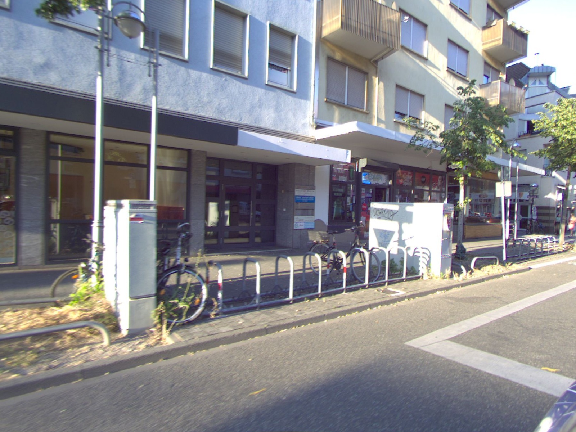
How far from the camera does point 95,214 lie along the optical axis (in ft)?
40.3

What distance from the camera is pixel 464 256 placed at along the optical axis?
1143 centimetres

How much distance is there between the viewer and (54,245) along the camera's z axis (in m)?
7.67

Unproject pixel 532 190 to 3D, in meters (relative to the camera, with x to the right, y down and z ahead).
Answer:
(19.43, -1.98, 28.15)

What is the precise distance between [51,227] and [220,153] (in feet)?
15.0

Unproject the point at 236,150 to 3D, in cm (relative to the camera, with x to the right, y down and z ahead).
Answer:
(-137, -171, 965)

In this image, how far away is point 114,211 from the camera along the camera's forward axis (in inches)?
502

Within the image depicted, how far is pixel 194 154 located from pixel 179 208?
4.66 ft

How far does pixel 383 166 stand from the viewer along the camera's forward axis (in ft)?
45.6

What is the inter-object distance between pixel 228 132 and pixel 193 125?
0.84 metres

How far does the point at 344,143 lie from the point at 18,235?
32.2ft

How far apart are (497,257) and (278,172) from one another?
7.61 metres

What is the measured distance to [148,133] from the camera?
24.7 ft

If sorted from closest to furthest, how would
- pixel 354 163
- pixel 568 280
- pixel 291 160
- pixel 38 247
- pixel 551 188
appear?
1. pixel 38 247
2. pixel 568 280
3. pixel 291 160
4. pixel 354 163
5. pixel 551 188

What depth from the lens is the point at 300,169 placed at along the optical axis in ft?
38.3

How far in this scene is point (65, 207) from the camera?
11.8 metres

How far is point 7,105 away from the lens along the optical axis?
5.69 metres

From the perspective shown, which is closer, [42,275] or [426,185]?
[42,275]

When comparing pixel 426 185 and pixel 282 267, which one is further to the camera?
pixel 426 185

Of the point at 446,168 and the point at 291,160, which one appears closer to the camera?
the point at 291,160

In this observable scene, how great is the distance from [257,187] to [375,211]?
6056mm

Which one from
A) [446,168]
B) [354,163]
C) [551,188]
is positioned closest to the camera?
[354,163]

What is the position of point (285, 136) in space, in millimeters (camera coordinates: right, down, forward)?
(-70, -2412, 11191)
